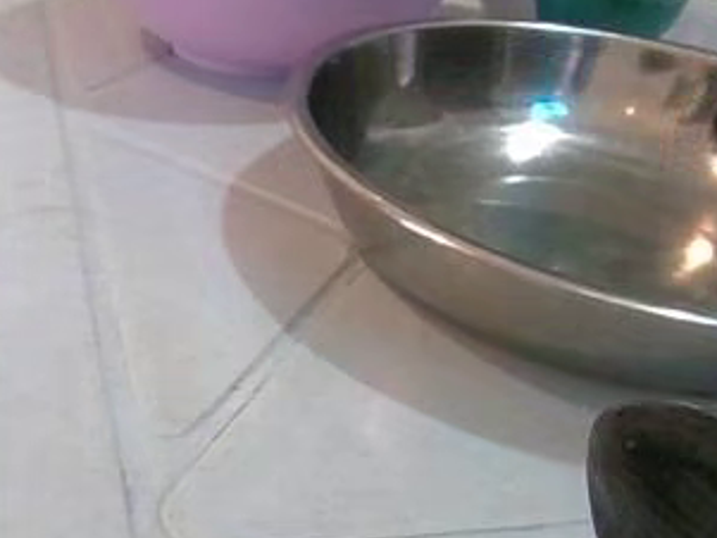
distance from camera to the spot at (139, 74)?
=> 311 mm
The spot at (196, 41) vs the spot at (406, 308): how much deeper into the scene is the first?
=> 95 mm
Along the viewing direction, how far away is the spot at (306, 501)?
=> 159 mm
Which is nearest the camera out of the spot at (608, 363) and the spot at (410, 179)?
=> the spot at (608, 363)
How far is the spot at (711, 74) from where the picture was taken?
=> 290 mm
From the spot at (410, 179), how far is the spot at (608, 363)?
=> 83 mm
